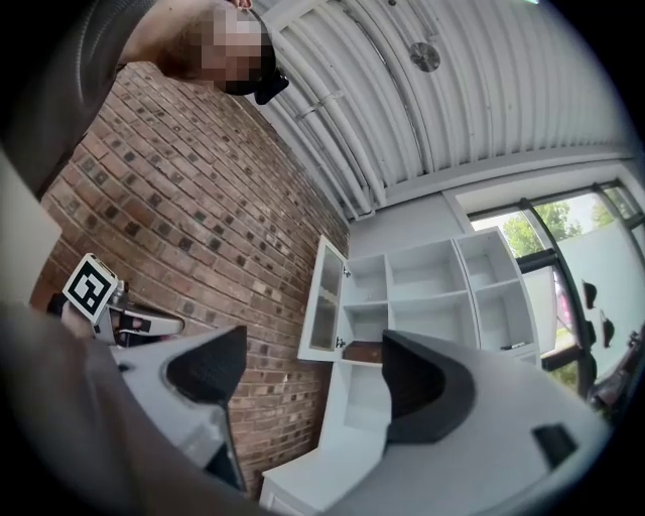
pixel [197, 313] further from lens than the door at [325, 303]
Return a boolean.
Answer: false
What's the camera depth reading for pixel [226, 218] in mm? Roughly is fine.
Answer: 540
How far is pixel [187, 190] from me, looking through this camera in mm? Roughly is fine.
Answer: 420
Tell me if pixel [373, 145] is beyond 2000 millimetres from the camera. Return a boolean.
Answer: false
Is the camera closer to pixel [446, 257] than to pixel [269, 293]? Return a boolean.
Answer: false
Please report the distance between the lens and pixel [301, 373]. Answer in mm. Roughly is fine.
Answer: 690
Find the real distance, not the image one, between pixel [373, 145] and the door at [325, 303]. Answer in mm. Roughly is fine.
Answer: 1407
How long would a straight line from pixel [197, 313] to pixel [226, 218] be in mm? Roughly is fine.
Answer: 366
